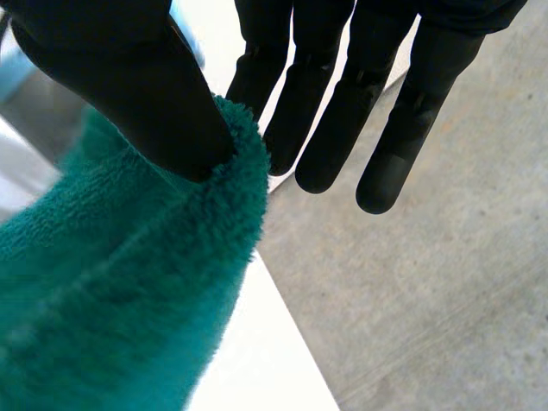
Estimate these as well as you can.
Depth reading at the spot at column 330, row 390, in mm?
743 mm
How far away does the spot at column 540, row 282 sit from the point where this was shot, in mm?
616 mm
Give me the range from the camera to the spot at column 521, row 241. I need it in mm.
656 mm
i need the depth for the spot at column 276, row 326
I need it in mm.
750 mm
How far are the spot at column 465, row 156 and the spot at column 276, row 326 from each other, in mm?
576 mm
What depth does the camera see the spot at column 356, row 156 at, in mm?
943 mm
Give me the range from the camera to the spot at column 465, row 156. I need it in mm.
777 mm
